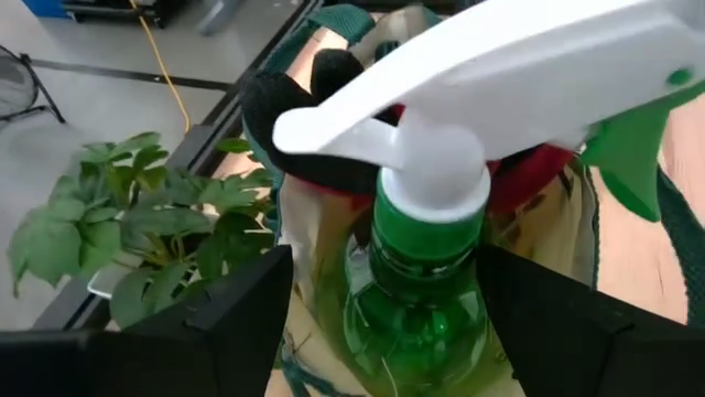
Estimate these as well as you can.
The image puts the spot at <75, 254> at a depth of 15.6 cm.
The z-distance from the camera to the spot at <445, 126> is 7.1 cm.
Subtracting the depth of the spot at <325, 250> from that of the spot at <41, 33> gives 249.5 cm.
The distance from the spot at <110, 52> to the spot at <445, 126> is 296.8 cm.
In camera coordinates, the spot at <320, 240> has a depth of 12.6 cm.
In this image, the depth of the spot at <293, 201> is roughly 12.6 cm.
